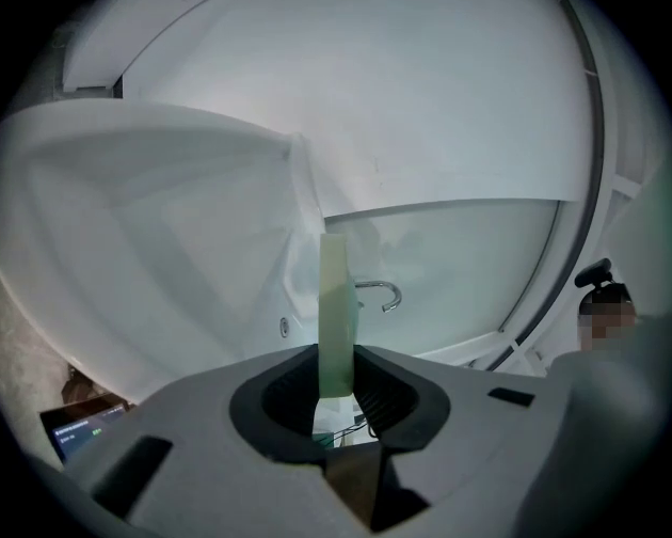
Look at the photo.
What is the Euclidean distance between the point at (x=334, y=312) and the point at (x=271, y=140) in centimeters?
Roughly 31.8 cm

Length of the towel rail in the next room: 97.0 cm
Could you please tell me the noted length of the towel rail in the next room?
The towel rail is noted as 97.0 cm long.

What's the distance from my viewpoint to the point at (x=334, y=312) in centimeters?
Roughly 10.6 cm

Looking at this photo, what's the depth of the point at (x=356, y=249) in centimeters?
Roughly 72.2 cm

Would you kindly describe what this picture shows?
A gripper holds a pale yellow-green block in front of a large white basin, with a curved chrome tap beyond it and a person with a blurred face off to the right.

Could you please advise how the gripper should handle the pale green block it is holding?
Keep a gentle, steady grip on its sides so that it is neither squashed nor dropped.

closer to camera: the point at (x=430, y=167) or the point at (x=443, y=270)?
The point at (x=430, y=167)

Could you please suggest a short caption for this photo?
A gripper holding a pale block beside a white basin.

